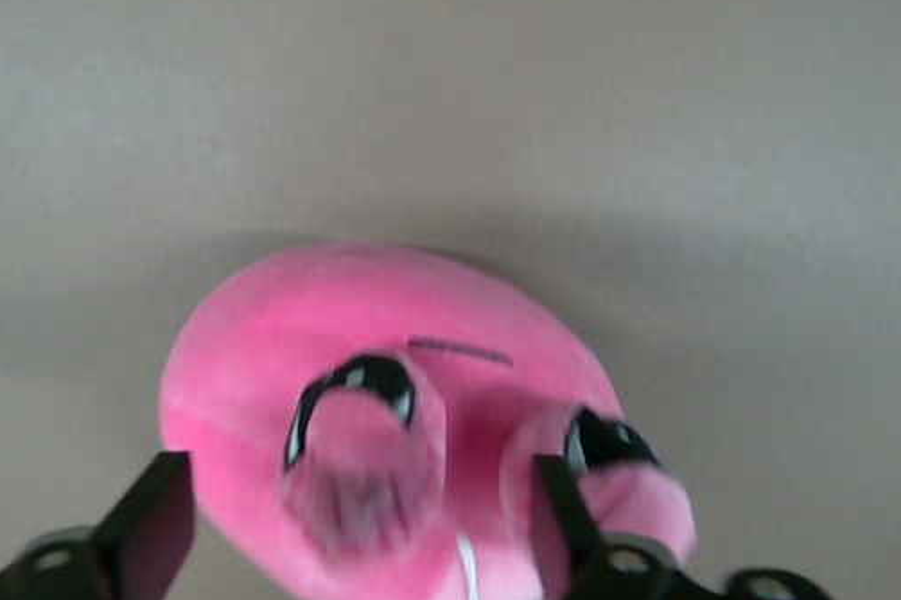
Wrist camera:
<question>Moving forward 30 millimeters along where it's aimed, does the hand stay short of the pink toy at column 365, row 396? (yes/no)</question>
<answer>No</answer>
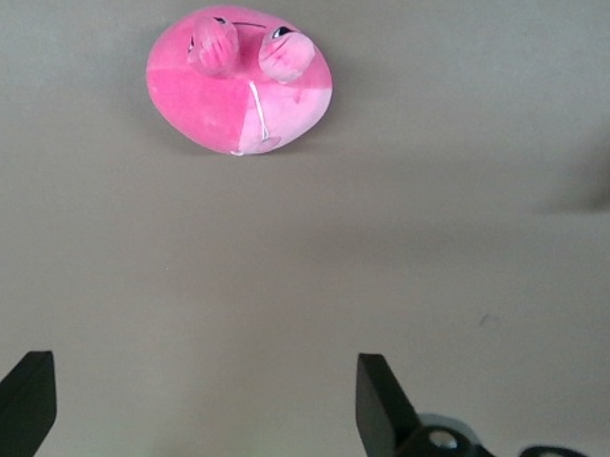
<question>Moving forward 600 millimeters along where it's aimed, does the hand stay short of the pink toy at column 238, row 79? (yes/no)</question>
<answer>No</answer>
